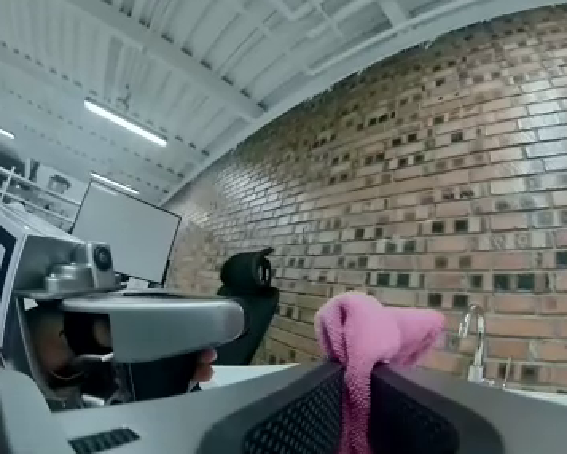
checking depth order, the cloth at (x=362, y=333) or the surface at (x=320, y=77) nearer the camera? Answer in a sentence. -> Between the cloth at (x=362, y=333) and the surface at (x=320, y=77), the one more in the foreground is the cloth at (x=362, y=333).
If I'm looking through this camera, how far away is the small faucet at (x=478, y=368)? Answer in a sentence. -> Seen from the camera, the small faucet at (x=478, y=368) lies at a depth of 40 cm.
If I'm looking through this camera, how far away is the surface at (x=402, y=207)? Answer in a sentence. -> The surface at (x=402, y=207) has a depth from the camera of 81 cm.
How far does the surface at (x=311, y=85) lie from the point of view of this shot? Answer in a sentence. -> The range from the camera to the surface at (x=311, y=85) is 182 cm.
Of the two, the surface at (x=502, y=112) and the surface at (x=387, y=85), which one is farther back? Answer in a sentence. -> Depth comparison of the surface at (x=502, y=112) and the surface at (x=387, y=85): the farther is the surface at (x=387, y=85).
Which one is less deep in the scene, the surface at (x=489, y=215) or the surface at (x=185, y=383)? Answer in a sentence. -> Of the surface at (x=489, y=215) and the surface at (x=185, y=383), the lower depth value goes to the surface at (x=185, y=383).
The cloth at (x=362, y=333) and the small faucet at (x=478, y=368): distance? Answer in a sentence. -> The cloth at (x=362, y=333) and the small faucet at (x=478, y=368) are 60 cm apart.
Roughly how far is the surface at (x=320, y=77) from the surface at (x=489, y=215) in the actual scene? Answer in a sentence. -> Taking depth into account, the surface at (x=320, y=77) and the surface at (x=489, y=215) are 171 cm apart.
